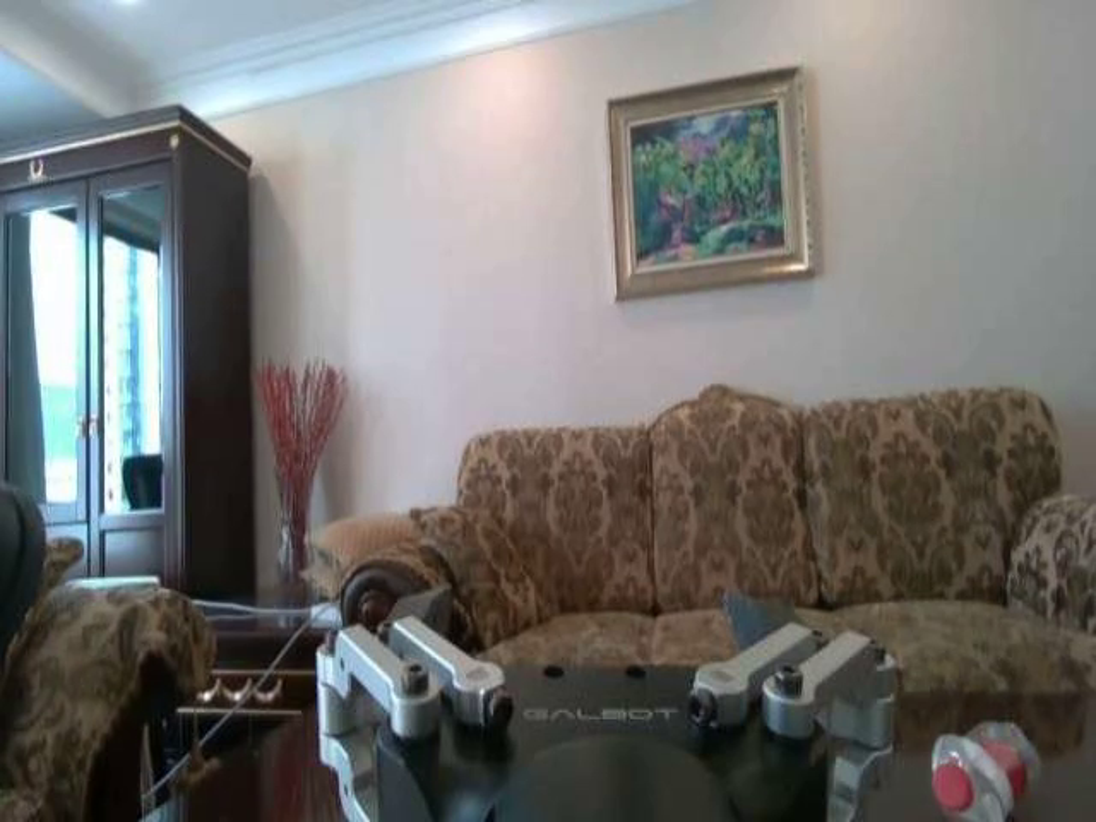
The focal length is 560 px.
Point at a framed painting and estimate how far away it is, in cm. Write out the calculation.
Pixel: (709, 180)
Edge pixels: (612, 190), (808, 175)
Span in the image = sqrt((808 - 612)^2 + (190 - 175)^2) = 197 px
Physical span ≈ 77.5 cm
Distance = focal length * physical span / span in the image = 560 * 77.5 / 197 = 220.3 cm
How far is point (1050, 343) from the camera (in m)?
1.98
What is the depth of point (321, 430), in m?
2.47
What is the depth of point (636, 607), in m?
1.86
